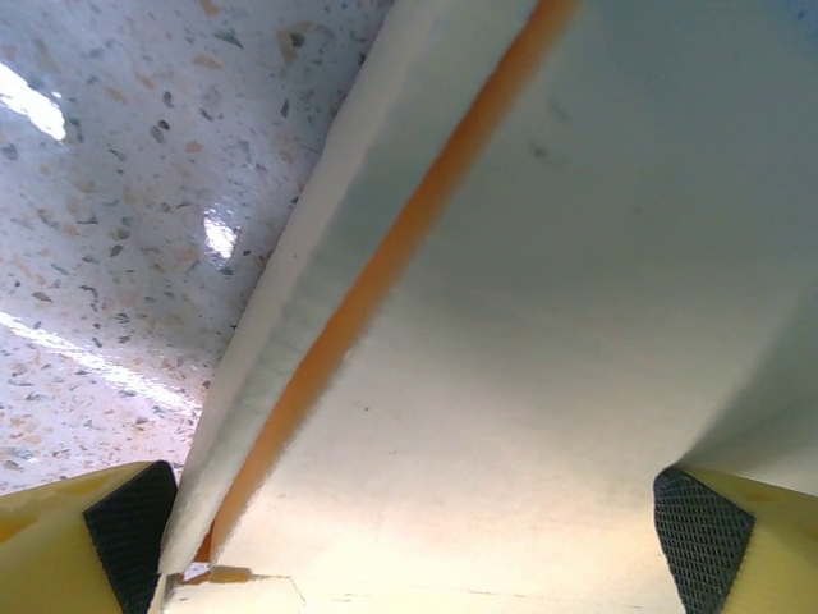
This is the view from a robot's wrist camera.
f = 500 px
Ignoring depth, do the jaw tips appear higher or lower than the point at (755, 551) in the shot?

Higher.

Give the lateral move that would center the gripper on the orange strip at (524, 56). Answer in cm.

1.2 cm right.

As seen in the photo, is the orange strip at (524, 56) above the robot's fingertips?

Yes.

